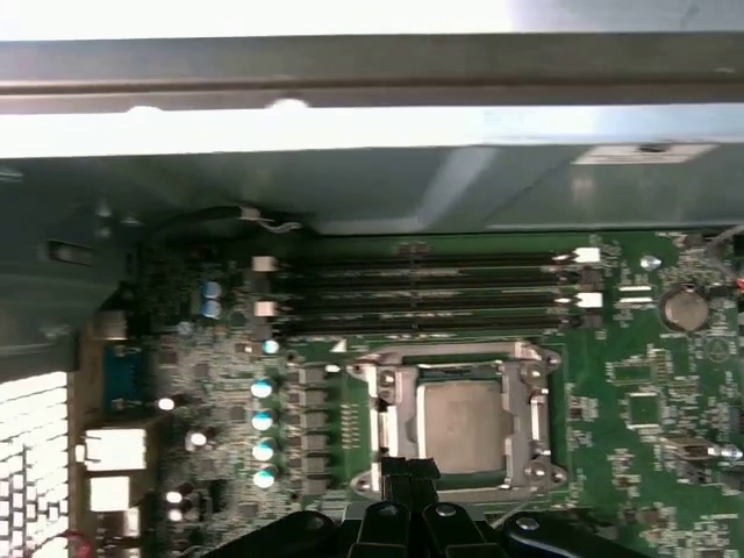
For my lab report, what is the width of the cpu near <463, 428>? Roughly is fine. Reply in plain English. From the image, the width of the cpu near <463, 428> is estimated at 38mm.
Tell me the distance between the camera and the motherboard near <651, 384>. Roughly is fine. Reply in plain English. The z-distance from the camera to the motherboard near <651, 384> is 225mm.
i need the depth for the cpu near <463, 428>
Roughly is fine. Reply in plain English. The camera is separated from the cpu near <463, 428> by 213mm.
